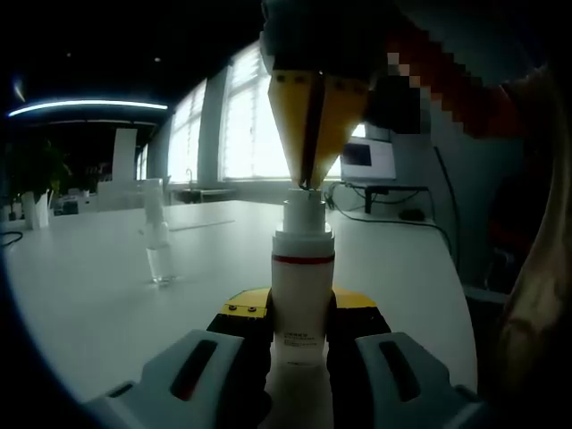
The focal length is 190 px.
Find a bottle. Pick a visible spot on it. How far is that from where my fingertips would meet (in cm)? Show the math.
Where the fingertips would meet: pixel (288, 284), depth ~ 12.4 cm
Bottle: pixel (302, 240), depth ~ 8.0 cm
Ahead = object depth - fingertip depth = 8.0 - 12.4 = -4.4 cm
Right of the fingertips ~ 0.7 cm
Down from the fingertips ~ -3.8 cm
Straight-line distance = sqrt(ahead**2 + right**2 + down**2) = sqrt((-4.4)**2 + 0.7**2 + (-3.8)**2) = 5.9 cm
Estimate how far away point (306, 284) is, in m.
0.082
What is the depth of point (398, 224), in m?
0.517
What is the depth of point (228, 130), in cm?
195.3
